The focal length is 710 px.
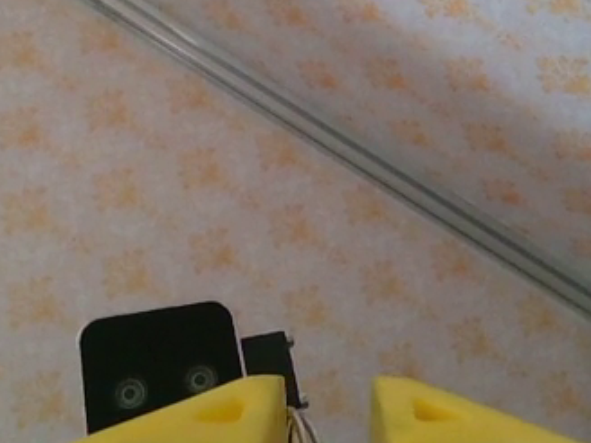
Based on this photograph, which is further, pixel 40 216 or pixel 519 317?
pixel 519 317

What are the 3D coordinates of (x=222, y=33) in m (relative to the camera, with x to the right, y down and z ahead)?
(-0.083, -0.216, 0.793)

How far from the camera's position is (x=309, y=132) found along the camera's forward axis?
0.825 m

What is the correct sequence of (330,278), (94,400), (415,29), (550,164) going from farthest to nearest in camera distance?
(330,278), (550,164), (415,29), (94,400)

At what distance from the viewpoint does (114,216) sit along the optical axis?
77.0 cm

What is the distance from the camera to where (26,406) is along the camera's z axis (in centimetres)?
70.6

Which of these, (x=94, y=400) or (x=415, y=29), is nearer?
(x=94, y=400)

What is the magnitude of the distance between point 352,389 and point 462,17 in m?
0.414

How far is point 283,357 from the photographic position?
0.210 meters

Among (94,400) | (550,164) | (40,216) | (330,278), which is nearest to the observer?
(94,400)

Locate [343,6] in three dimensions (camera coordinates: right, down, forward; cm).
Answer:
(4.5, -20.3, 64.5)

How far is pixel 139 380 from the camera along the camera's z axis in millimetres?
189

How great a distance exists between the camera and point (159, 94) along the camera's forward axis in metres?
0.815

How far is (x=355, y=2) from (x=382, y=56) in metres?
0.069

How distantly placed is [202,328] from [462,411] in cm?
12.4

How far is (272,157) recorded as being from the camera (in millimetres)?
826

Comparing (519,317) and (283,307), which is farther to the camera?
(519,317)

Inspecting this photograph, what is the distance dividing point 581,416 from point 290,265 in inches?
15.09

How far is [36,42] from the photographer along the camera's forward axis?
0.798 metres

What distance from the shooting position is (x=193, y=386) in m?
0.192

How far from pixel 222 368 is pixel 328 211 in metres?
0.635

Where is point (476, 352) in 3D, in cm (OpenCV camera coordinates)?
(20.9, 14.9, 82.2)

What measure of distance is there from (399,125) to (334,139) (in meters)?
0.089
